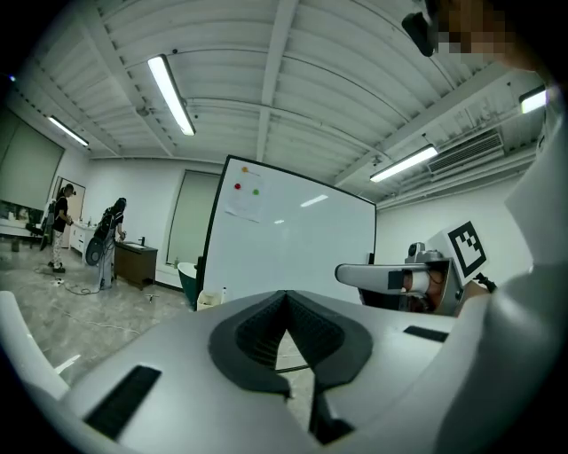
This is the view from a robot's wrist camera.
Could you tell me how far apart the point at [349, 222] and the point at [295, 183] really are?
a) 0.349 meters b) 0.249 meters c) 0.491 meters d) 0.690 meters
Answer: c
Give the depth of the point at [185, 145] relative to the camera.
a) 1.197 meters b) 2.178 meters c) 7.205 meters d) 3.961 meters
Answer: b
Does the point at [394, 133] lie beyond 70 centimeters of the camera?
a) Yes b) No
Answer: a
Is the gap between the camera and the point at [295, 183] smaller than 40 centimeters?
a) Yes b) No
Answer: b
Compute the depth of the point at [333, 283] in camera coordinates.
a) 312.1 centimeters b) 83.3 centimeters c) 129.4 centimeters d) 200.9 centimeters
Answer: b
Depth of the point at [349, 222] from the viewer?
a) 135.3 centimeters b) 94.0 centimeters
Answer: b
